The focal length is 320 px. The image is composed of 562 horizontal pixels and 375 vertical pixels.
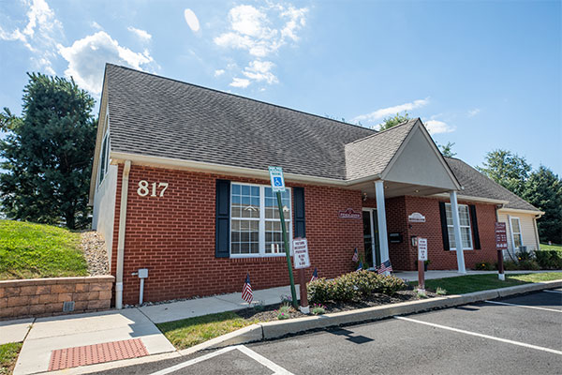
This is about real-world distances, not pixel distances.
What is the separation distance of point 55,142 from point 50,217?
198 inches

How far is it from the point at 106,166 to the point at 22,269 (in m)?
5.41

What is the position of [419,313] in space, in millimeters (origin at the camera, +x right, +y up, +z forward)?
(2954, -2694, 6746)

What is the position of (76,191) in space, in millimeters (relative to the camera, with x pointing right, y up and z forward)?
(-13419, -276, 20688)

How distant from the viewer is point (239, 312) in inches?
243

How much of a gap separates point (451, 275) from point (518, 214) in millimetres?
10847

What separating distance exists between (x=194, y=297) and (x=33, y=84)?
22634 mm

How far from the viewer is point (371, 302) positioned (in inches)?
273

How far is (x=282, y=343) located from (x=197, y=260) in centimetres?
395

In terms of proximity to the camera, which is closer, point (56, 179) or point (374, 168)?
point (374, 168)

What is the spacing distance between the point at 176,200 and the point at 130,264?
6.00 ft

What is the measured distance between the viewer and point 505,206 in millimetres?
17531

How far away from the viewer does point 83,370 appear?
12.3 feet

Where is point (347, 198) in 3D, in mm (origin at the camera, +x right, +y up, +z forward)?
(2353, -384, 11242)

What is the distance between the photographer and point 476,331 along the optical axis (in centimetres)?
541

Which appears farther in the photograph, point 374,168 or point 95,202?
point 95,202

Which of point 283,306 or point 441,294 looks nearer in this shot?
point 283,306

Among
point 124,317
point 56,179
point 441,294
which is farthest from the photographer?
point 56,179

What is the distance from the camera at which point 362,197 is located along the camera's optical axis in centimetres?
1248

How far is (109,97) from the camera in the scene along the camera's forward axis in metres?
9.17

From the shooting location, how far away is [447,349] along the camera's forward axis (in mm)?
4504

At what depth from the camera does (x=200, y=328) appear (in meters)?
5.13

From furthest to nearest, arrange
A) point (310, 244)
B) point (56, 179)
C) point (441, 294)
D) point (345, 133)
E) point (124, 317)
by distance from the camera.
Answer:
point (56, 179), point (345, 133), point (310, 244), point (441, 294), point (124, 317)
